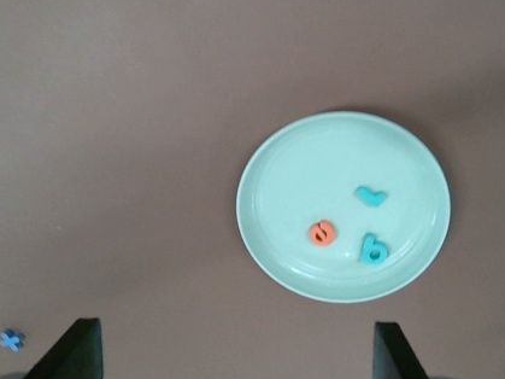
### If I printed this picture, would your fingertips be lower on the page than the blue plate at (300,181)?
yes

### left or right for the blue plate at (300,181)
right

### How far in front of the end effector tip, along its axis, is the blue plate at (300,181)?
292 mm

